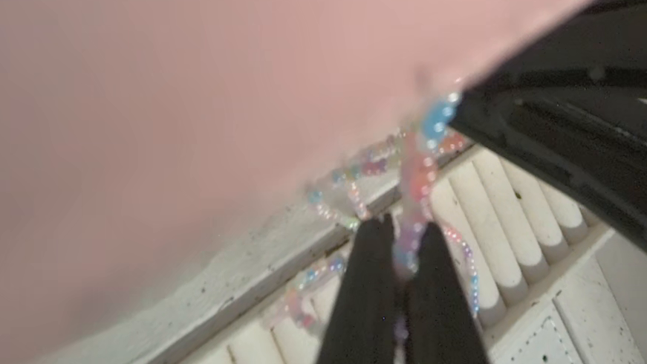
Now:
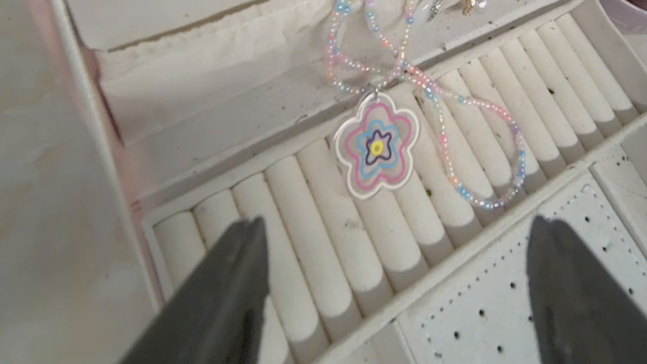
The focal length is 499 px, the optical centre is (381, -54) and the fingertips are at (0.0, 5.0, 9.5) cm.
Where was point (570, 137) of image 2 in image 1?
[535, 253]
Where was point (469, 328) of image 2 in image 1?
out of view
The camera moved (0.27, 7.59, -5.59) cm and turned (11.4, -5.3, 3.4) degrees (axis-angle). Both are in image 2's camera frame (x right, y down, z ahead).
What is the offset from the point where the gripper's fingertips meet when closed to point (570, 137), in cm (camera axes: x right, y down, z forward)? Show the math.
Same point in image 1: (535, 253)
Lens distortion: small
With the camera's turn undone = (535, 253) rotated by (-11.4, 5.3, -3.4) degrees = (644, 414)
Shift in y = 414 - 137 = 277 px
Pixels from centre = 414 - (-54) = 468 px
Depth = (focal length * move down - pixels from centre * move ahead) / shift = (499 * 7.59 - 468 * (-5.59)) / 277 = (3787.41 - (-2616.12)) / 277 = 6403.53 / 277 = 23.1 cm
Right of the camera ≈ 8.7 cm
Down from the camera ≈ 8.3 cm
Offset = (right, down, depth) - fingertips = (8.7, 8.3, 23.1) - (0.0, 5.0, 9.5) = (8.7, 3.3, 13.6) cm
Between the fingers? no
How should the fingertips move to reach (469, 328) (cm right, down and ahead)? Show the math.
Same point in image 1: out of view, so can't triangulate
Estimated depth ≈ 18.7 cm
Right of the camera ≈ 3.2 cm
Down from the camera ≈ 13.4 cm
Offset = (right, down, depth) - fingertips = (3.2, 13.4, 18.7) - (0.0, 5.0, 9.5) = (3.2, 8.4, 9.2) cm
Between the fingers? no
